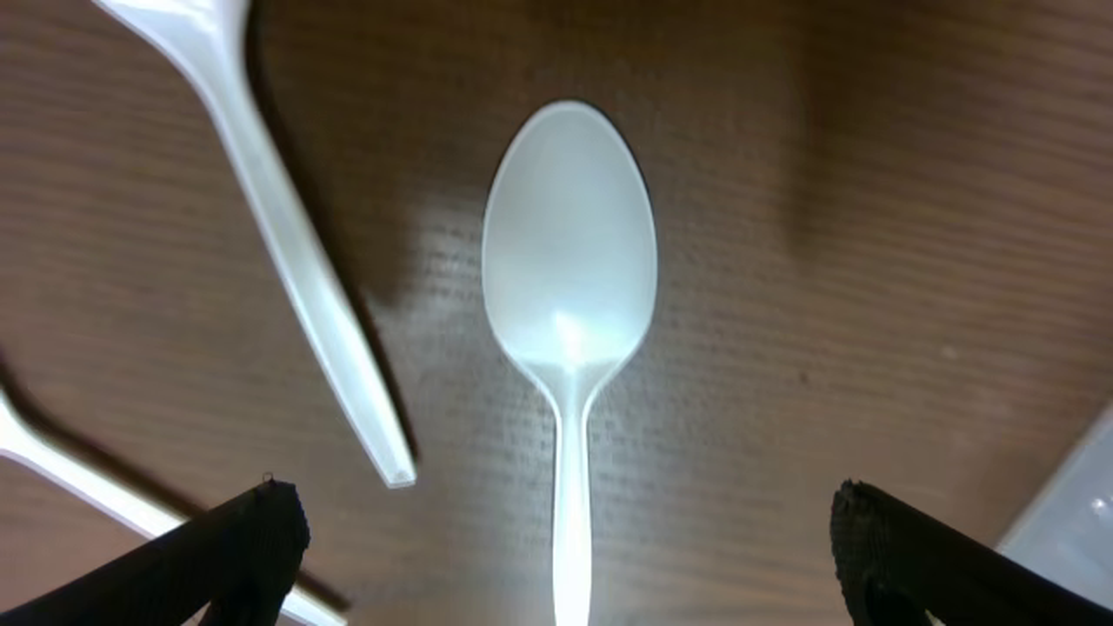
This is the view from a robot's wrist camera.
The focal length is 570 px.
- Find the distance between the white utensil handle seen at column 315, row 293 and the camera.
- 12.4 cm
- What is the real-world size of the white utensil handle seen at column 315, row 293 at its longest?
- 10.3 cm
